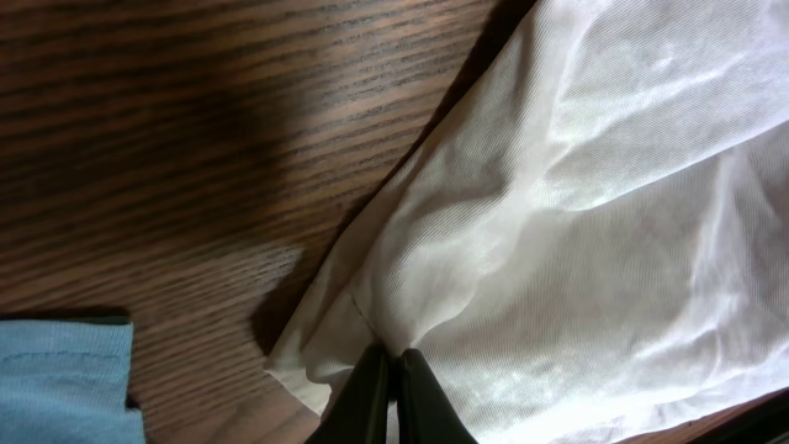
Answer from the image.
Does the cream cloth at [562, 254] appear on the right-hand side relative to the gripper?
yes
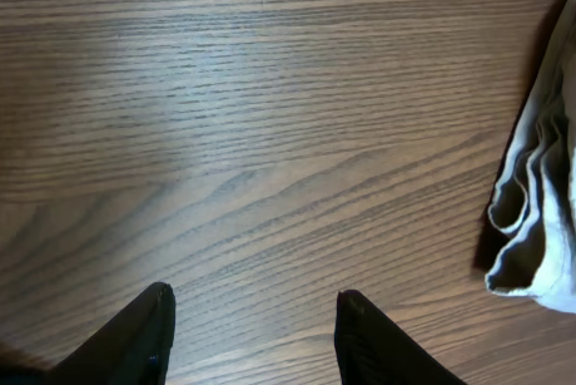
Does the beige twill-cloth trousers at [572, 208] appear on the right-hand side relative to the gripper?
yes
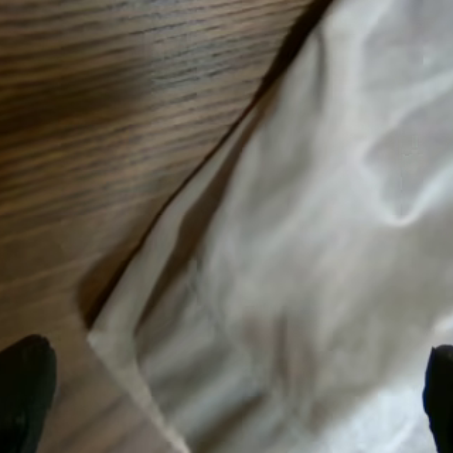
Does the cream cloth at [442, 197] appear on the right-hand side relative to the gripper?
yes
